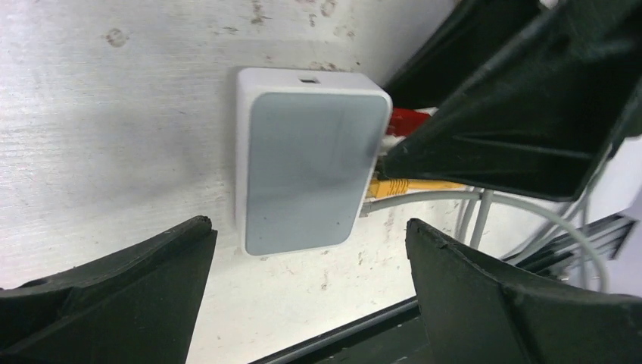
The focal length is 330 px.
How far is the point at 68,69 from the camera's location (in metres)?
0.129

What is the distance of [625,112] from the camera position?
0.369ft

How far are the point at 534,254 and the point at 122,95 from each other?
0.521 metres

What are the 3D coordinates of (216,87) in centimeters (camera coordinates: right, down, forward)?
(-5.0, -4.8, 15.9)

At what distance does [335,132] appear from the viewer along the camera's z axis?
0.502 feet

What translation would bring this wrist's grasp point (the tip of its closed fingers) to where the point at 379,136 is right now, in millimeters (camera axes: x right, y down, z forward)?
(35, -41, 12)

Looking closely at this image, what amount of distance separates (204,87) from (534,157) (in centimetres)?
15.2

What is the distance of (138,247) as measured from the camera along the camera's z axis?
0.335ft

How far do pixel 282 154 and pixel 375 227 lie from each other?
0.451 feet

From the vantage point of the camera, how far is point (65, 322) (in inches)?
2.51

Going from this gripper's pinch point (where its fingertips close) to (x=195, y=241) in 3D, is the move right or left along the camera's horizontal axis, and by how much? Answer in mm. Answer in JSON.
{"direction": "left", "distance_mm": 43}

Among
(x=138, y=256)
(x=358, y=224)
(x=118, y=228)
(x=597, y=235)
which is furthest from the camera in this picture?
(x=597, y=235)

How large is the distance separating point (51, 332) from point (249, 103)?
9.6cm

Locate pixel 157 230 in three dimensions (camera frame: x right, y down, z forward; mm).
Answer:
(-88, 24, 177)

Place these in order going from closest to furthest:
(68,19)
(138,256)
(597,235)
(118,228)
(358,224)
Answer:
1. (138,256)
2. (68,19)
3. (118,228)
4. (358,224)
5. (597,235)

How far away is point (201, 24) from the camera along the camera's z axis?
144 millimetres

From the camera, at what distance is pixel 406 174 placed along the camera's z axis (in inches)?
6.05

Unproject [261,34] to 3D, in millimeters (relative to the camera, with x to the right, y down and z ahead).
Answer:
(-28, -73, 158)

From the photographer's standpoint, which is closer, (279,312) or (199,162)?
(199,162)

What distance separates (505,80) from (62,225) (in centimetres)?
20.1

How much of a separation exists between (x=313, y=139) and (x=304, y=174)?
20mm

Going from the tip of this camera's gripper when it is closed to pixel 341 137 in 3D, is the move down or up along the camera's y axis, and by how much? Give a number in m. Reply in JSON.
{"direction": "up", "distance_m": 0.040}

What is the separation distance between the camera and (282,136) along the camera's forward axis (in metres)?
0.145

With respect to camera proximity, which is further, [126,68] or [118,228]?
[118,228]

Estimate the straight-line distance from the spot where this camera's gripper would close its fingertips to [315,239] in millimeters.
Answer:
49

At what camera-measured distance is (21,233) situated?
0.481 feet

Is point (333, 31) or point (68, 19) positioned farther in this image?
point (333, 31)
